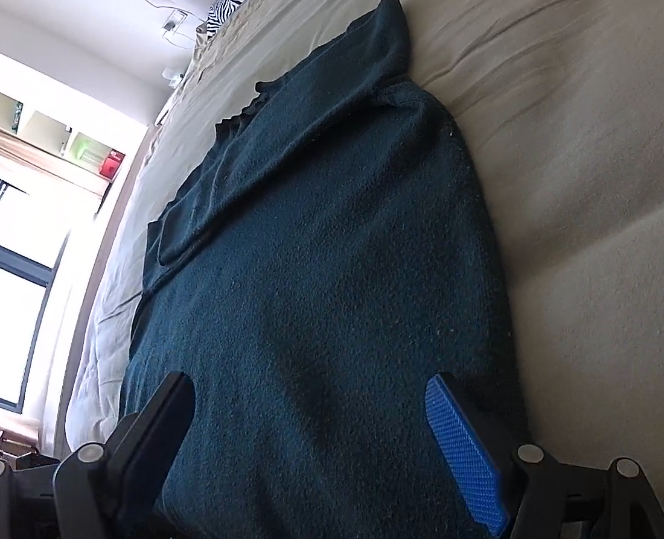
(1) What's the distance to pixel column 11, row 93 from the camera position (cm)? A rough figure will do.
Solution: roughly 154 centimeters
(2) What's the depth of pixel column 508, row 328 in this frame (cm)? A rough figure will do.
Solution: roughly 15 centimeters
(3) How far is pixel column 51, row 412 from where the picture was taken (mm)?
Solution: roughly 1358 millimeters
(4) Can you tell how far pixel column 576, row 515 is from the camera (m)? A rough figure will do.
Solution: roughly 0.06 meters
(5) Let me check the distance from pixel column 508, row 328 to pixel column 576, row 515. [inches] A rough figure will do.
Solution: roughly 4 inches
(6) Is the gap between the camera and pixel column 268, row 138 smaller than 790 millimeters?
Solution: yes
